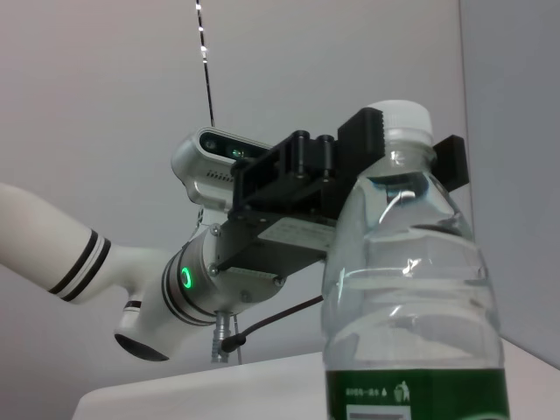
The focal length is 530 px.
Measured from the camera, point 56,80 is 27.5 in away.
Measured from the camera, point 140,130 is 28.5 in away.
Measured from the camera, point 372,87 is 30.6 in away.
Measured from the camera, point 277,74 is 29.5 in away.
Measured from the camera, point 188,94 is 28.8 in away.
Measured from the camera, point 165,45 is 28.3 in away.
